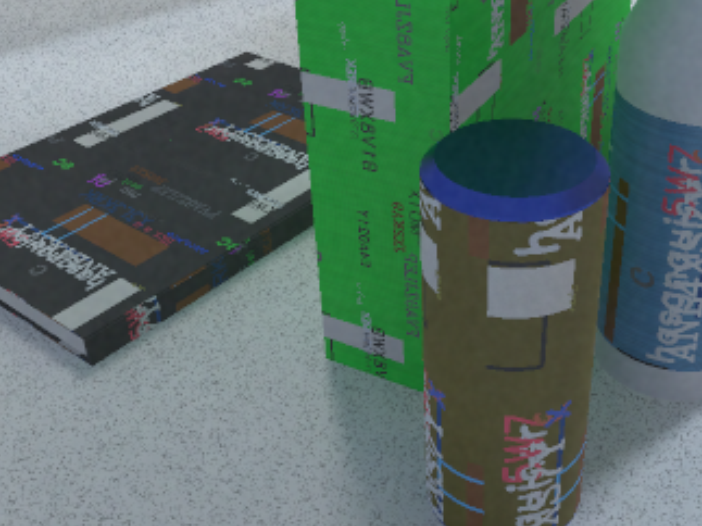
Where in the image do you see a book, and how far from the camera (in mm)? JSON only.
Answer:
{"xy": [127, 207], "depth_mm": 482}

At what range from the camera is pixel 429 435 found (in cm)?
31.3

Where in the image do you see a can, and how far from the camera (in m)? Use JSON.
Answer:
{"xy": [509, 324], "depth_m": 0.262}

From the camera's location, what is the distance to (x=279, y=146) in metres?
0.526

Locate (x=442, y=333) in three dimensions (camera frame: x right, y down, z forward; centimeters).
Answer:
(2.6, 2.0, 27.8)

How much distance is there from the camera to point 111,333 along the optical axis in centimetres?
41.0

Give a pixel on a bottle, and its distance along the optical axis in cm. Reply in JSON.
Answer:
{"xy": [700, 135], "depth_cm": 30.3}

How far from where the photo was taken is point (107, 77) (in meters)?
0.649

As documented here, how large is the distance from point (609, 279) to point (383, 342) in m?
0.090

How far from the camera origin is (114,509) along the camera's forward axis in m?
0.346

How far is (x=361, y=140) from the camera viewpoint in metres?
0.329

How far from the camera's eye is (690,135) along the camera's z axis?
11.99 inches

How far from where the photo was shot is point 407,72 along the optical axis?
304 mm

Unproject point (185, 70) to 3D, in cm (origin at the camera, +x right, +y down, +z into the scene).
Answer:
(-11.1, -13.0, 65.2)
